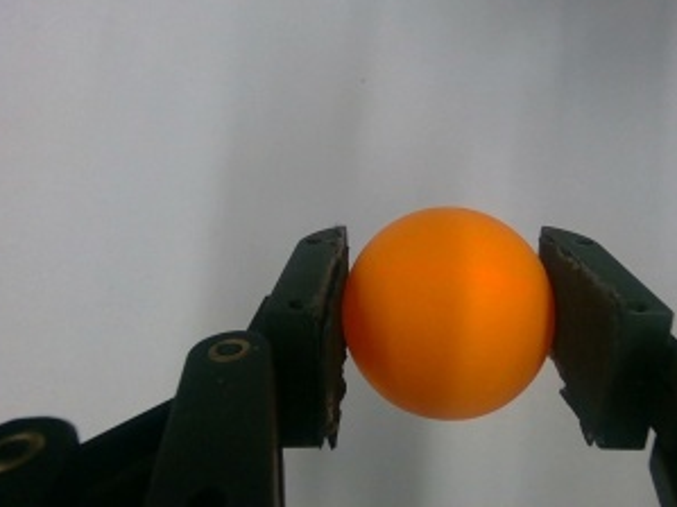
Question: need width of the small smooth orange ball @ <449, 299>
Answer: ~3.3 cm

